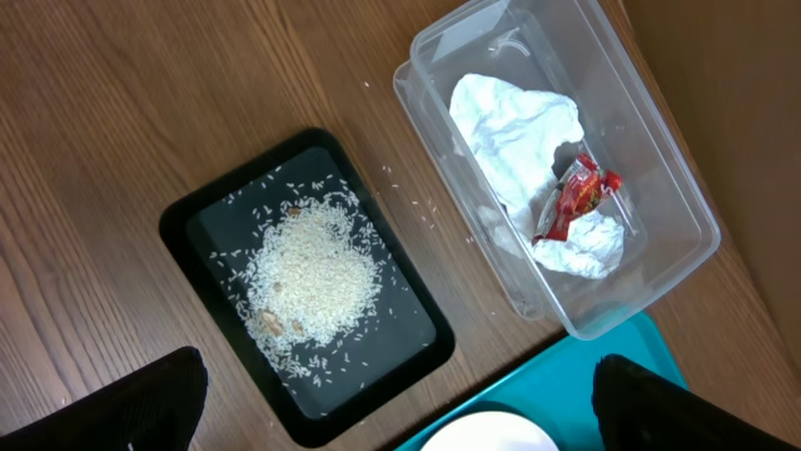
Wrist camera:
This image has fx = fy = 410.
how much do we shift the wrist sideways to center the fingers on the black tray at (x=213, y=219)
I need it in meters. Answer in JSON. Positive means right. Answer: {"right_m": -0.192}
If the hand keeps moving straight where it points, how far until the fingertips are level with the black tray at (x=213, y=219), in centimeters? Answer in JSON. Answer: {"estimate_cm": 30.0}
